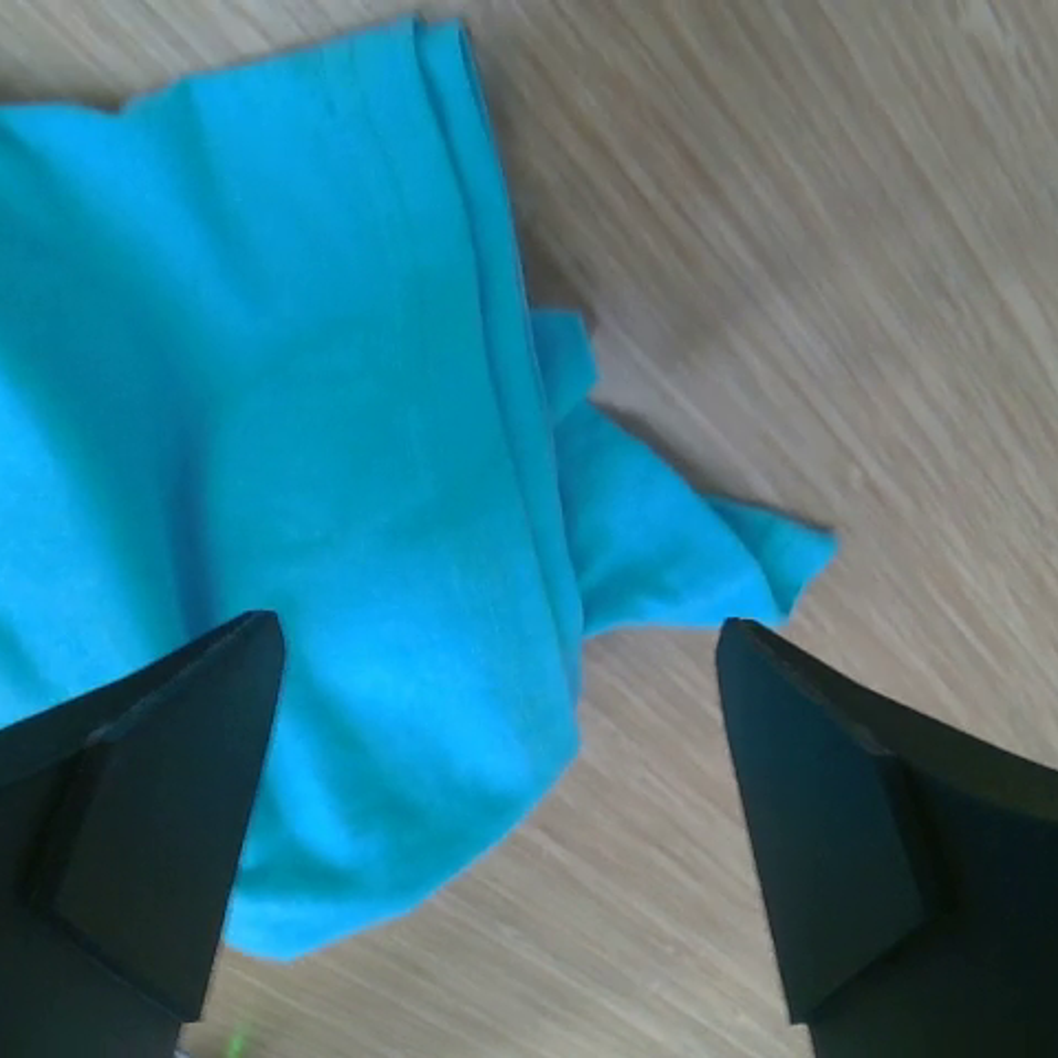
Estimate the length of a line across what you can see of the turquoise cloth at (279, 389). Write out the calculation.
Actual size ≈ 18.1 cm
Opposite edges: (235, 70), (354, 928)
Size in the image = √((354 − 235)² + (928 − 70)²) = 866 px
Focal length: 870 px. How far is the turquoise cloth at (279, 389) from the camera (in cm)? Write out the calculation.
Depth = focal length × actual size ÷ size in the image = 870 × 18.1 ÷ 866 = 18.2 cm
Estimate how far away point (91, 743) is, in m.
0.09
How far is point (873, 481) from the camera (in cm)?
21.4
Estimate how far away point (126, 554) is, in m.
0.16
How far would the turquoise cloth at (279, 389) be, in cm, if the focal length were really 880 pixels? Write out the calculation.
Depth = focal length × actual size ÷ size in the image = 880 × 18.1 ÷ 866 = 18.4 cm
